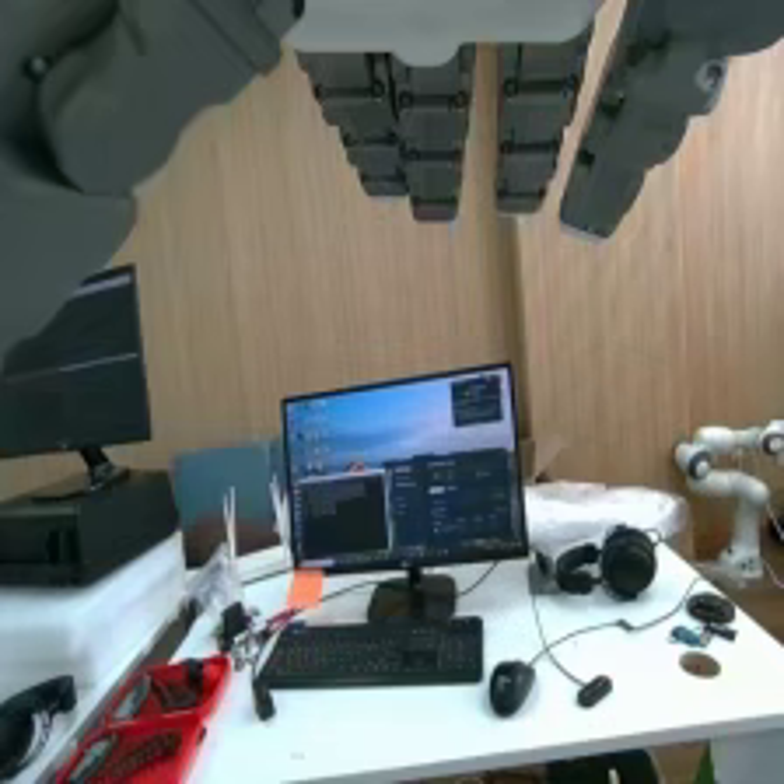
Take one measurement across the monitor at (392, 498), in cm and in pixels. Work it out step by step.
Real size ≈ 52.6 cm
Opposite edges: (293, 511), (518, 483)
Size in the image = √((518 - 293)² + (511 - 483)²) = 227 px
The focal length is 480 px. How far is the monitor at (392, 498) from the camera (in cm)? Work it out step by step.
Depth = focal length × real size / size in the image = 480 × 52.6 / 227 = 111.2 cm
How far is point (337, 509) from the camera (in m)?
1.125
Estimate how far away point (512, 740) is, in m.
0.735
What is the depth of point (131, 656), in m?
1.121
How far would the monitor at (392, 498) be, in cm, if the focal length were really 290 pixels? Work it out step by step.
Depth = focal length × real size / size in the image = 290 × 52.6 / 227 = 67.2 cm
